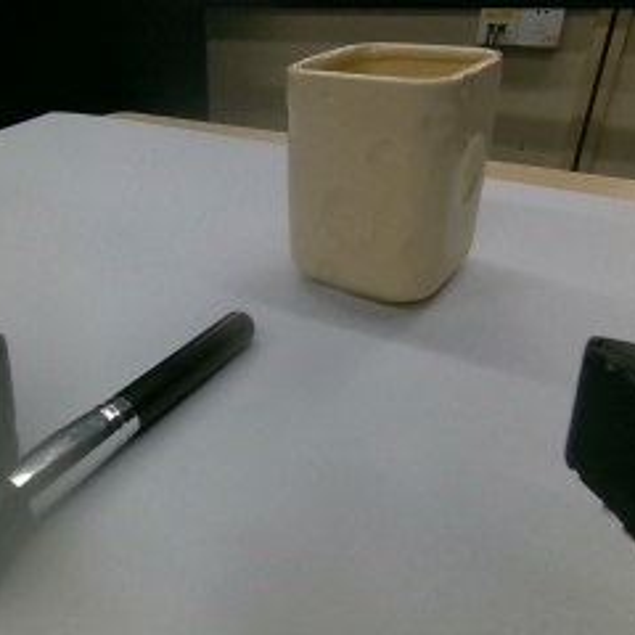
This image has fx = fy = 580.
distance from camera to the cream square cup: 0.23m
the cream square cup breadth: 0.09m
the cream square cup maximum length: 0.13m
